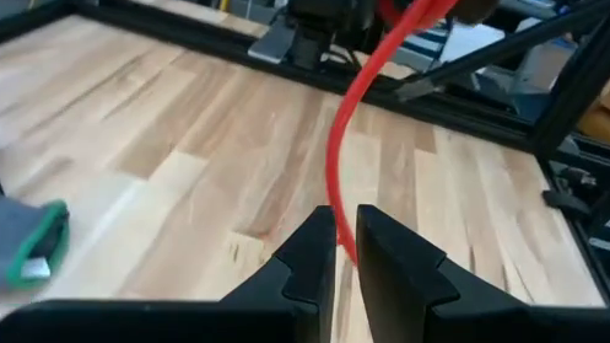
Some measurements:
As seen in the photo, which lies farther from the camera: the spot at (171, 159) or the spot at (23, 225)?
The spot at (171, 159)
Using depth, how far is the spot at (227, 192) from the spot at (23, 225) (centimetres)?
16.5 centimeters
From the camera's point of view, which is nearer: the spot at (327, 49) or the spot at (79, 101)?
The spot at (79, 101)
